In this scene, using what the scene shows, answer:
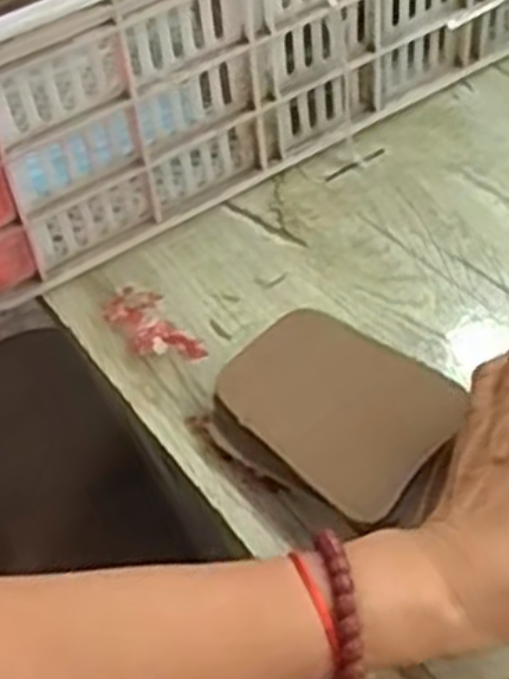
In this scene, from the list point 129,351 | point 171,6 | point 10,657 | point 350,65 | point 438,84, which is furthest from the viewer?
point 438,84

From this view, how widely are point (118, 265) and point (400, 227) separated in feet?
0.586

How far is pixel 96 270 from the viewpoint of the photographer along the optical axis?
23.86 inches

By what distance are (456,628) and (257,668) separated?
73 mm

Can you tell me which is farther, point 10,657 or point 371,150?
point 371,150

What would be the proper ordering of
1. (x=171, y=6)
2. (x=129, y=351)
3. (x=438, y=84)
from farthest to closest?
(x=438, y=84), (x=129, y=351), (x=171, y=6)

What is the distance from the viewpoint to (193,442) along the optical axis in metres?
0.528

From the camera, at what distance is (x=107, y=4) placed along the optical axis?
481 millimetres

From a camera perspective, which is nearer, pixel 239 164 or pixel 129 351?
pixel 129 351

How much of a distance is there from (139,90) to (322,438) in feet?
0.707

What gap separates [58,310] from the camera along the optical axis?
1.943ft

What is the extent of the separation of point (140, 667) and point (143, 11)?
32.1cm

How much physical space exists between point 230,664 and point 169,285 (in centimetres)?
28.7

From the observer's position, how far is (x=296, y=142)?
65.0cm

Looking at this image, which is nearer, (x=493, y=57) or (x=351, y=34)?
(x=351, y=34)

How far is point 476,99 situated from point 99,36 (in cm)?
31.1

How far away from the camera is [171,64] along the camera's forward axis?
545 millimetres

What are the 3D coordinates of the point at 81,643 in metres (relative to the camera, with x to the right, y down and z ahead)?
(-0.057, 0.098, 0.343)

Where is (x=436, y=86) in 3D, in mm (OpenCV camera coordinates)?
(132, -183, 691)

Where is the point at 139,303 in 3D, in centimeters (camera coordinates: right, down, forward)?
(-6.9, -2.3, 59.2)

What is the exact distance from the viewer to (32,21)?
1.519 feet

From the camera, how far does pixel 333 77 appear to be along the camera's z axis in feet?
2.058

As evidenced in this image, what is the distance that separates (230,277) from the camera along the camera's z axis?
0.598m
